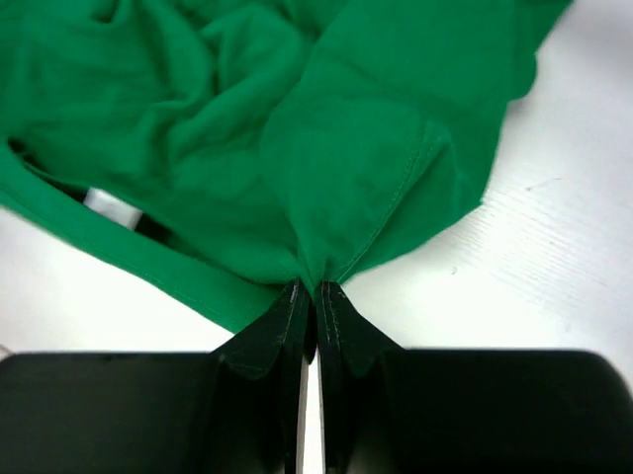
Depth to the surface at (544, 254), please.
Looks like 24.2 centimetres.
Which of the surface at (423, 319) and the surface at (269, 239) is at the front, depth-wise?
The surface at (269, 239).
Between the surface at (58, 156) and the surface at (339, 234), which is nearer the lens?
The surface at (339, 234) is closer.
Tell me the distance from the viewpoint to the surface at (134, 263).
24.4 centimetres.
